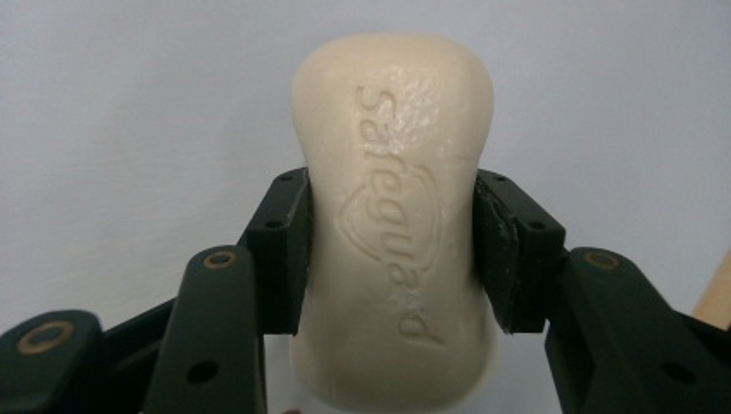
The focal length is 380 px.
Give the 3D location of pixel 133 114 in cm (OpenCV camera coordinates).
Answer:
(-7.9, -3.2, 12.7)

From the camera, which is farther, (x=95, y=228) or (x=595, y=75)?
(x=595, y=75)

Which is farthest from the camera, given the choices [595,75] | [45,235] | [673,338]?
[595,75]

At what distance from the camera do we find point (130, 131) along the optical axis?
0.415ft

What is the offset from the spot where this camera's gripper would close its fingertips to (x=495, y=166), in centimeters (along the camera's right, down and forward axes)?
(4.3, -1.0, 2.9)

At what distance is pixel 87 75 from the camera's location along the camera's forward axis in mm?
127

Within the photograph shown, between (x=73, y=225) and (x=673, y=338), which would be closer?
(x=673, y=338)

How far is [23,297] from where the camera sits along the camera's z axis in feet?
0.389

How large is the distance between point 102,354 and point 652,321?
0.086m

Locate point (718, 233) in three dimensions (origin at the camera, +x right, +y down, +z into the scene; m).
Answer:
(0.135, 0.010, 0.142)

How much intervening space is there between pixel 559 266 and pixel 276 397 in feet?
0.306

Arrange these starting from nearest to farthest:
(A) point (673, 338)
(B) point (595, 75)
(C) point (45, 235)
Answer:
(A) point (673, 338)
(C) point (45, 235)
(B) point (595, 75)

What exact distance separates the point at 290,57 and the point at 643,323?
12.6 cm

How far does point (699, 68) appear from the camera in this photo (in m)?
0.149

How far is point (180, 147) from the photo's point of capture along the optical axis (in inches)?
5.02

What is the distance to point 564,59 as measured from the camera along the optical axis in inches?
5.67

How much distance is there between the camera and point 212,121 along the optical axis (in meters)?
0.129

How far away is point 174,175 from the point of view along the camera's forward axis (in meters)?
0.126

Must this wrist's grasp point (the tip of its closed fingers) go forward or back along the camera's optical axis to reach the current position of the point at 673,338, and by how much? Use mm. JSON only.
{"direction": "back", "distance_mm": 54}

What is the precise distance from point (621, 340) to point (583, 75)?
124 mm

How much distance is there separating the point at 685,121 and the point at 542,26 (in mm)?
68

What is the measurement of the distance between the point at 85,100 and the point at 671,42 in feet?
0.726

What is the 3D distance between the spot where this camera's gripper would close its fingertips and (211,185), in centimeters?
6.1

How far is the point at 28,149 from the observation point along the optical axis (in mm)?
123

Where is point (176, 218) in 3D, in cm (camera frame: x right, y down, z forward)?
(-6.3, 0.4, 12.5)

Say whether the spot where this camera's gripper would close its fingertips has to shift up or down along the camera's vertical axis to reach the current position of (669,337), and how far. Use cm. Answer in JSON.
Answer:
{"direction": "down", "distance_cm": 2.4}
